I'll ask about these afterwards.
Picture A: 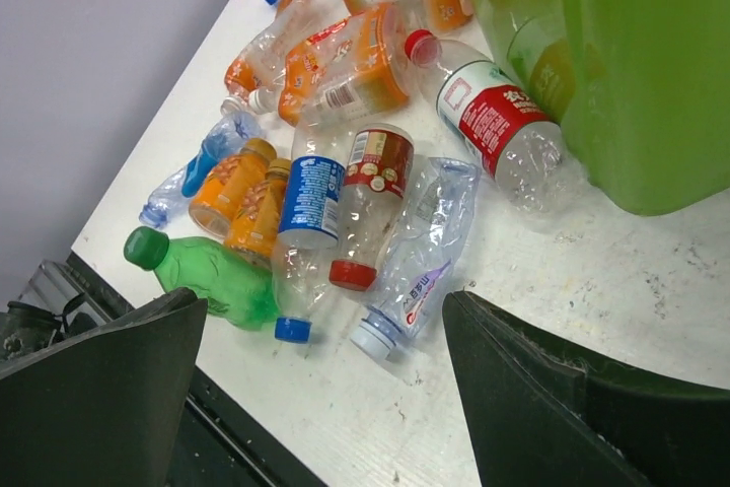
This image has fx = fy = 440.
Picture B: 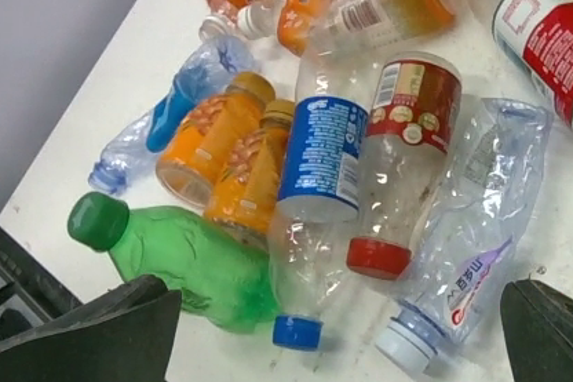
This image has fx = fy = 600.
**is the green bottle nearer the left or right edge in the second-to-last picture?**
left

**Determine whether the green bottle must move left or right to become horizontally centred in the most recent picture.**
right

